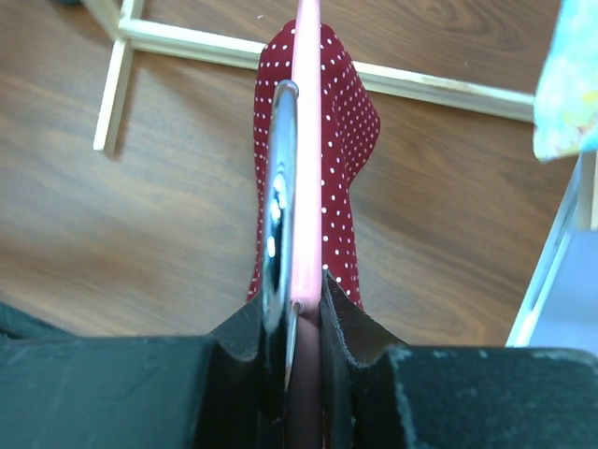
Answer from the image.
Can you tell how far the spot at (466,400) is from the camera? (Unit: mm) 30 millimetres.
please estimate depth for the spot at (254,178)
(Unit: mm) 438 millimetres.
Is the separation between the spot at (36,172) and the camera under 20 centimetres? No.
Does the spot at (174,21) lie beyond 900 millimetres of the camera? No.
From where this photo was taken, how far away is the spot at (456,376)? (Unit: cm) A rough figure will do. 3 centimetres.
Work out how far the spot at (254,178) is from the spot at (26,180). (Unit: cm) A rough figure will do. 26 centimetres.
